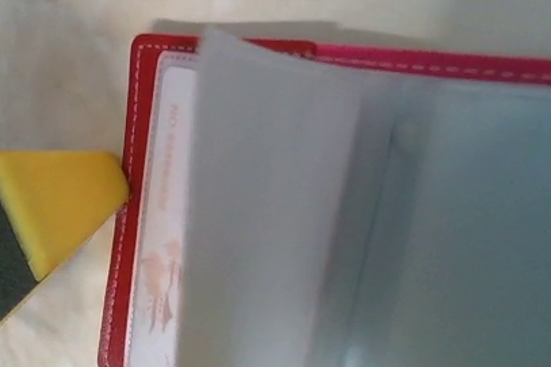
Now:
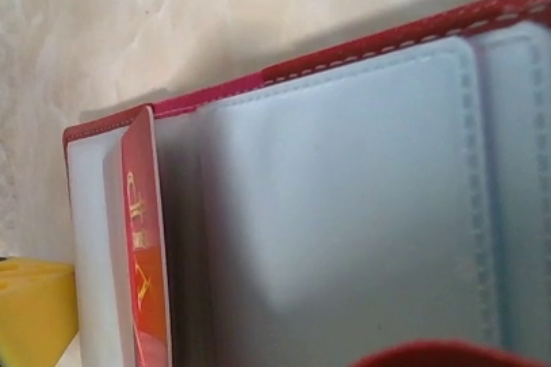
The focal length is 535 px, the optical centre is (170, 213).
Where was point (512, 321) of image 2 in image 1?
out of view
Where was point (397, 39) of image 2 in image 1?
out of view
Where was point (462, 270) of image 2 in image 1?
out of view
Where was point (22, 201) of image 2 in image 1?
out of view
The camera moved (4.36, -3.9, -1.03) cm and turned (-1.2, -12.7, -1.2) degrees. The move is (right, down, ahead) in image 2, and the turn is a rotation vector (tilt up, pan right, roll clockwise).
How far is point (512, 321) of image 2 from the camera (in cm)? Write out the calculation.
In image 1: out of view, so can't triangulate
Depth ≈ 5.9 cm
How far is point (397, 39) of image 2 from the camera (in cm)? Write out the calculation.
In image 1: out of view, so can't triangulate
Depth ≈ 7.3 cm
